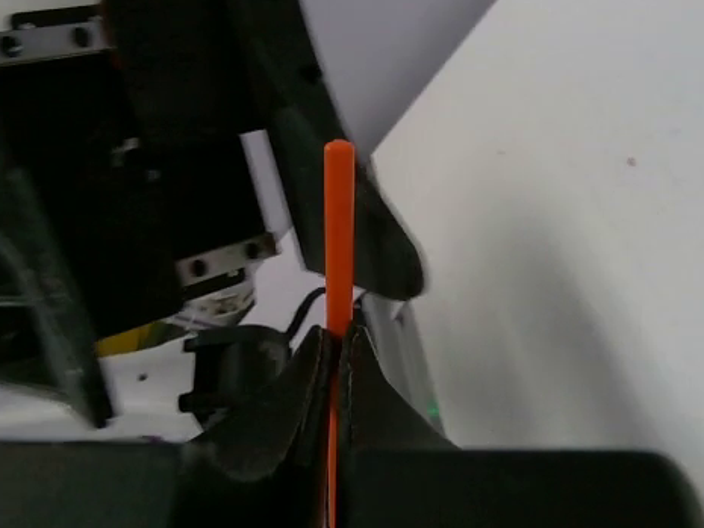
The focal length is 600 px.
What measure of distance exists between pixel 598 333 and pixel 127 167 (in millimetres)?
276

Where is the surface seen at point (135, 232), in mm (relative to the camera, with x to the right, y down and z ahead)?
(-69, -10, 190)

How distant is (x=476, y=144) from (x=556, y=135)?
88 millimetres

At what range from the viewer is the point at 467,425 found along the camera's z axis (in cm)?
41.0

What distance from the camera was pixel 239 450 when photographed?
0.073m

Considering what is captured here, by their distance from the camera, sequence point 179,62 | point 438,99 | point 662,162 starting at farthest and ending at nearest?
1. point 438,99
2. point 662,162
3. point 179,62

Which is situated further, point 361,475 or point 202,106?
point 202,106

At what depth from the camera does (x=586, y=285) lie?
1.189 ft

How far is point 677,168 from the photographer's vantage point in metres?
0.334

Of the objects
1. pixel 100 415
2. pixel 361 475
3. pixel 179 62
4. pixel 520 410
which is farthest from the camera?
pixel 520 410

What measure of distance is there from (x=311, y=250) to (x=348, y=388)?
10.1 centimetres

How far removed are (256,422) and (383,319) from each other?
1.499 ft

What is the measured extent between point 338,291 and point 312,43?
0.337 ft

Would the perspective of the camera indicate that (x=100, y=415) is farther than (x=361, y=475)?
Yes

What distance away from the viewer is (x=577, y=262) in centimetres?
37.3

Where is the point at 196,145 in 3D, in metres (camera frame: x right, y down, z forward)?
(-0.051, -0.039, 0.198)

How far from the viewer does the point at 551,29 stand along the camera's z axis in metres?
0.462

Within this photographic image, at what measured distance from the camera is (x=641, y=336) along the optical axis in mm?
321

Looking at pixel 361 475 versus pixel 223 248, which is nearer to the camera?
pixel 361 475

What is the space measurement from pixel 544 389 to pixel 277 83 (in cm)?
26.7

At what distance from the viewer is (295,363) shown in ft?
0.372

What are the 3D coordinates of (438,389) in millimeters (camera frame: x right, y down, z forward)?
(66, 95, 447)

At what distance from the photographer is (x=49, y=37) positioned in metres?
0.178
